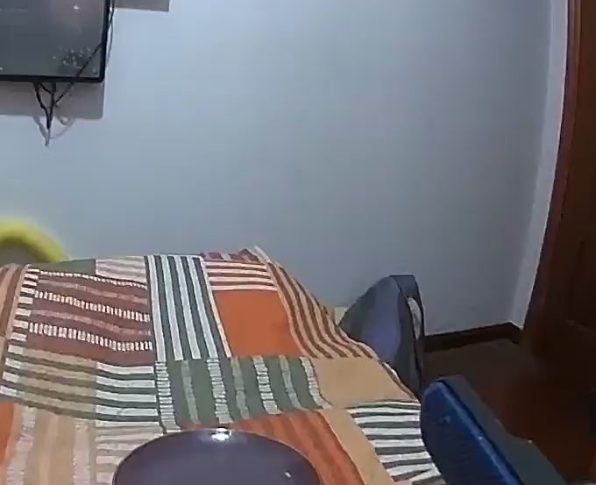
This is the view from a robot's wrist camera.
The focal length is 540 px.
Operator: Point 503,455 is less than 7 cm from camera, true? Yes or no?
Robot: no
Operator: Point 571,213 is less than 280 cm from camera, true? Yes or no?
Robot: yes
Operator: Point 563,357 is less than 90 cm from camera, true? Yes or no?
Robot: no
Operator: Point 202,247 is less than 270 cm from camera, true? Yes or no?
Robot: yes
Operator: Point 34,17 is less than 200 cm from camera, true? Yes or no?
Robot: yes
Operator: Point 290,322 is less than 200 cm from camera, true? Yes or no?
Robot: yes
